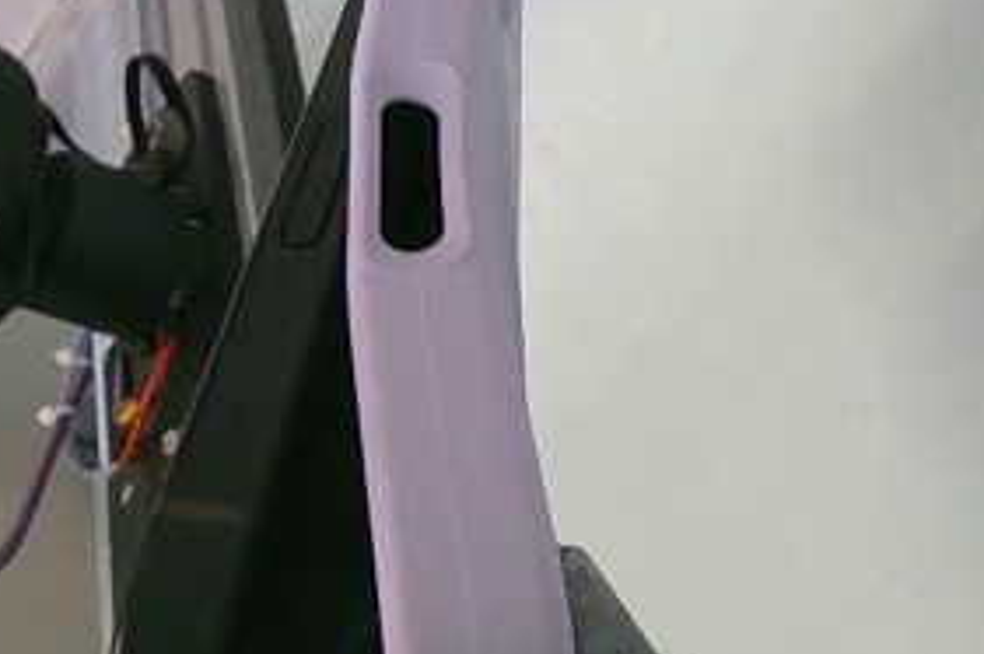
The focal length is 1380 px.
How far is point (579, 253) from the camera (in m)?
0.38
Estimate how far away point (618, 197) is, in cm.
37.4
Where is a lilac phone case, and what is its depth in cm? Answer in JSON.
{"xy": [477, 645], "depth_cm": 8.6}
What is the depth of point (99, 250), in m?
0.50
